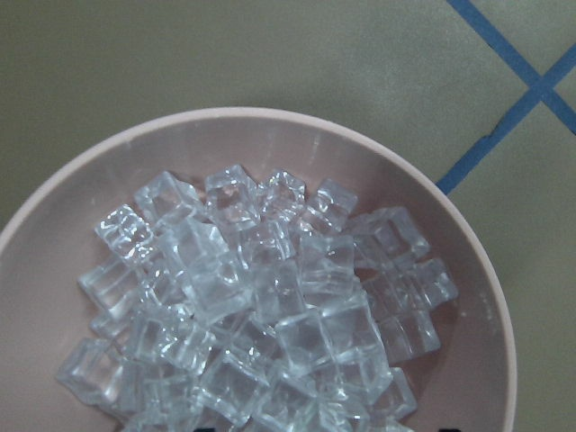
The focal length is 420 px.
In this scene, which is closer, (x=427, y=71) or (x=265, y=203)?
(x=265, y=203)

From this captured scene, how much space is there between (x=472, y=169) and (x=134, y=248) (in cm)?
19.8

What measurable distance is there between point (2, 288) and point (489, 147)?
258 millimetres

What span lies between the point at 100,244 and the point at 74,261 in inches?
0.52

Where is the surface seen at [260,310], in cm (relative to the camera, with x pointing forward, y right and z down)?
(18.8, -1.3, 4.3)

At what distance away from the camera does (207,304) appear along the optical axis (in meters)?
0.186

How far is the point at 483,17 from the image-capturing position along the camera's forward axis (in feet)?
0.829

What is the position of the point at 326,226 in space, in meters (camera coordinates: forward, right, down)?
(0.200, 0.018, 0.006)

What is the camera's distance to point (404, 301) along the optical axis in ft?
0.626

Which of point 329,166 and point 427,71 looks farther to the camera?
point 427,71

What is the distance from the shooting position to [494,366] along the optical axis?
0.535ft

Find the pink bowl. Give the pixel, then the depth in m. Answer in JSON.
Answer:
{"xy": [490, 271], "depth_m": 0.155}

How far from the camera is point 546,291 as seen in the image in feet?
0.843

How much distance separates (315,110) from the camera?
0.248m

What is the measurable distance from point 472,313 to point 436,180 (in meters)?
0.103

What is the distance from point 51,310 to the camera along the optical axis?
18.6 cm

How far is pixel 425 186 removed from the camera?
153 mm

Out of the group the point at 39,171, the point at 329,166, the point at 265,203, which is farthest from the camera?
the point at 39,171
